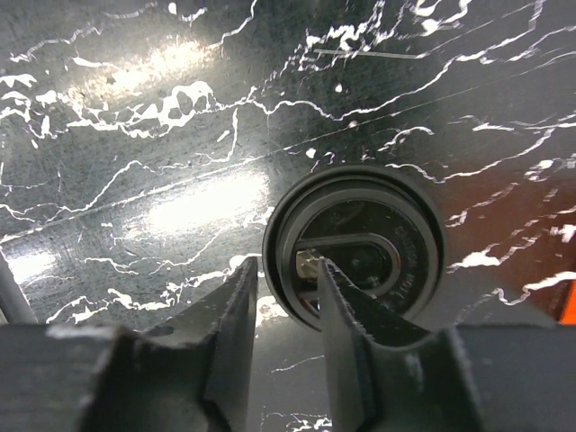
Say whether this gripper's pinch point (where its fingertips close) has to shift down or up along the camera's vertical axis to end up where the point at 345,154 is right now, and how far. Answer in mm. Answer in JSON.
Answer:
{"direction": "up", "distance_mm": 67}

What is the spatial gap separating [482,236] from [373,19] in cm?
17.8

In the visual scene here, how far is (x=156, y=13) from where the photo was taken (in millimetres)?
240

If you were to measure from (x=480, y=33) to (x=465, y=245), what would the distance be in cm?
15.1

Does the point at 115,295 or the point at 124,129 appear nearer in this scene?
the point at 124,129

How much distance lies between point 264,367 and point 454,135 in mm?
237

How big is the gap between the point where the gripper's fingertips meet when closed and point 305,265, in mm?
12

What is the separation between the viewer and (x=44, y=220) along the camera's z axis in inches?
10.70

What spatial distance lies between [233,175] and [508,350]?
9.56 inches

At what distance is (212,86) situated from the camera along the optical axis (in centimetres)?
25.0

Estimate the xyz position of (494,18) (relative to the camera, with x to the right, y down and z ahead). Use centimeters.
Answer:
(13.9, -13.8, 23.8)

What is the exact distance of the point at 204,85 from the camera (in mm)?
250

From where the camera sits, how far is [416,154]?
0.258 m

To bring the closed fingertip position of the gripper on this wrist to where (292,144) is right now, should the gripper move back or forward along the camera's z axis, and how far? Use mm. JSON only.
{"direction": "forward", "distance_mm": 108}

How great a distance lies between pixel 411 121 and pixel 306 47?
0.091 m

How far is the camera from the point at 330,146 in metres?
0.257

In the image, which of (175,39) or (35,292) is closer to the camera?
(175,39)

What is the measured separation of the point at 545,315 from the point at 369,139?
0.204 meters

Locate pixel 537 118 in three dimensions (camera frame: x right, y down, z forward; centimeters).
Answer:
(17.8, -7.3, 25.1)

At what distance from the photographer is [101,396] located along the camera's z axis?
3.6 cm

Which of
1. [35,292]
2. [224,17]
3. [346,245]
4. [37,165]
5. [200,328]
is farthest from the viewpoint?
[35,292]

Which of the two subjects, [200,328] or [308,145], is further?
[308,145]

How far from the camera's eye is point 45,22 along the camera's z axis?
24.2 cm

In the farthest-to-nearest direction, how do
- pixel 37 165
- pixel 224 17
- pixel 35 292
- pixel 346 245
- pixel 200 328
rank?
1. pixel 35 292
2. pixel 37 165
3. pixel 224 17
4. pixel 346 245
5. pixel 200 328

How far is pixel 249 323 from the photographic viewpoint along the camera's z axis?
12.6 cm

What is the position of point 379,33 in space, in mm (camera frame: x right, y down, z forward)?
(60, -128, 241)

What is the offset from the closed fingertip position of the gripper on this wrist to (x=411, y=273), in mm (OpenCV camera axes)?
(54, 4, 5)
